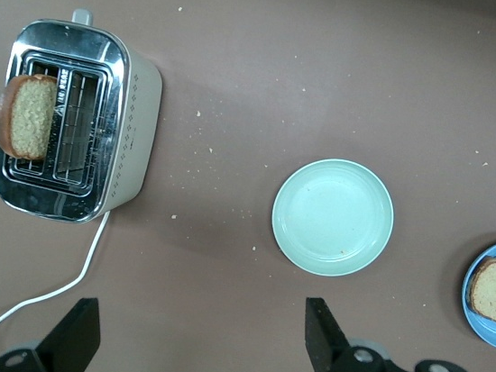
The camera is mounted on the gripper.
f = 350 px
**If the toaster slid sideways at a constant speed, which way, left or right, would get it out of the photo sooner?**
left

**If a grasp were aimed at the exact centre of this view, on which side of the toaster would the gripper close, right or left?**
right

